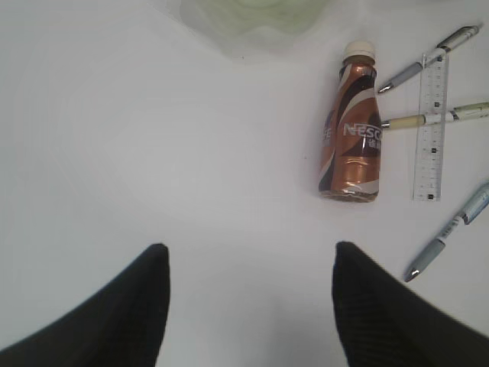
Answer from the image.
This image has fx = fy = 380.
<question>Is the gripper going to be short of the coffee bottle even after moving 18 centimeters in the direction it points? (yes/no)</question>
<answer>yes</answer>
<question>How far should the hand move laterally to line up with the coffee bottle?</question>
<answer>right by 9.8 centimeters</answer>
